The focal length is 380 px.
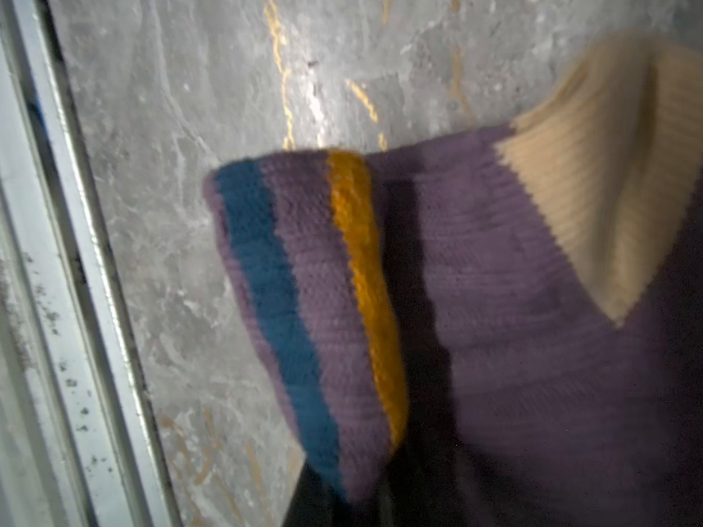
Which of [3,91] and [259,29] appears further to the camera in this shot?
[3,91]

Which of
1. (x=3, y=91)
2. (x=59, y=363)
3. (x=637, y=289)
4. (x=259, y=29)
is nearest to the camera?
(x=637, y=289)

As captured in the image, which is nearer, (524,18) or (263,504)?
(524,18)

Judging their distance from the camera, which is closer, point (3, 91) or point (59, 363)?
point (3, 91)

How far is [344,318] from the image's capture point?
2.77 inches

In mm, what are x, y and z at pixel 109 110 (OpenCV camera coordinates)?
(-77, -45, 116)

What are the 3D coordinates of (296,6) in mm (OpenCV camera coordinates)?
(-14, -61, 91)

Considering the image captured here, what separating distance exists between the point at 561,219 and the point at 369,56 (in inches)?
2.19

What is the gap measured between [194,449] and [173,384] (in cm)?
2.3

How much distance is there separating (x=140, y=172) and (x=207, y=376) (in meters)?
0.07

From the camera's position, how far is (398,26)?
3.33 inches

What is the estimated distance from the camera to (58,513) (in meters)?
0.17

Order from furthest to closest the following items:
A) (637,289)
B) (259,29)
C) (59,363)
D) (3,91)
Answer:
1. (59,363)
2. (3,91)
3. (259,29)
4. (637,289)

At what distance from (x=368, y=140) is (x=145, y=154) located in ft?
0.24

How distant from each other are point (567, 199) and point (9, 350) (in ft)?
0.65

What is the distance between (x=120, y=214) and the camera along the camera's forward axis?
0.12m

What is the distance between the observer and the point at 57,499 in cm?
16.4

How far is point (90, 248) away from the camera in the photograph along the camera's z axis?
0.13 m

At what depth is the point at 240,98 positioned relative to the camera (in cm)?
10.1

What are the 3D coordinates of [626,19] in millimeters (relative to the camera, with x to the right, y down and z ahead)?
(55, -46, 71)

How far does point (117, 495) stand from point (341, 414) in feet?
0.43

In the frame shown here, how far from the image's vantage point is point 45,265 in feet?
0.45

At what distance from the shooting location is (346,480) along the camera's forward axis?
2.95 inches
